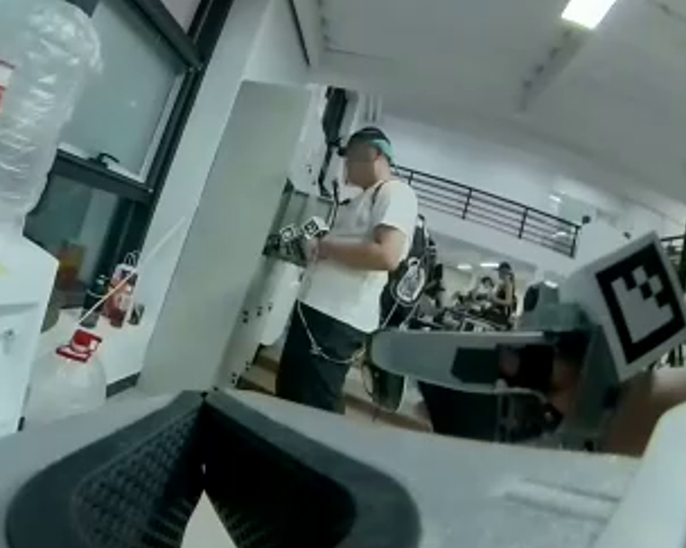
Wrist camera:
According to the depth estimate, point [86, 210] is 144 centimeters from the camera.
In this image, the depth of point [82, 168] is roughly 106 centimeters.
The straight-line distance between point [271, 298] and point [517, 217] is 757 centimeters.
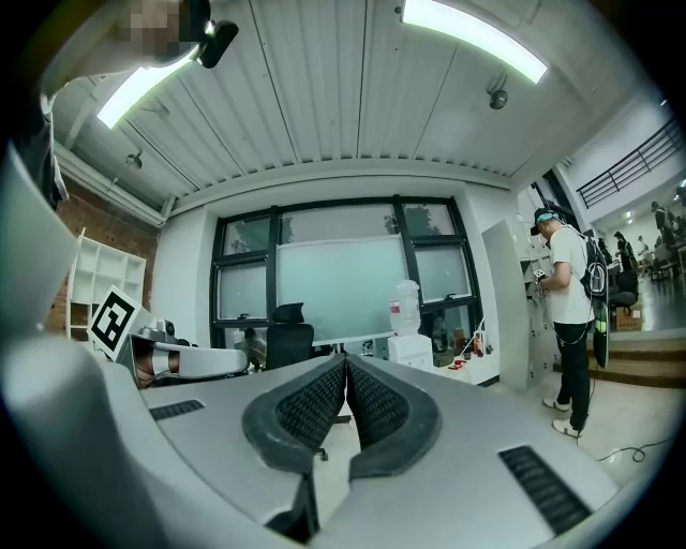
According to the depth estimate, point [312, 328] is 117 centimeters from the camera.
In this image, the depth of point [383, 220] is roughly 211 centimeters.
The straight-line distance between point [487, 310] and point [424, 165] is 205 centimeters.
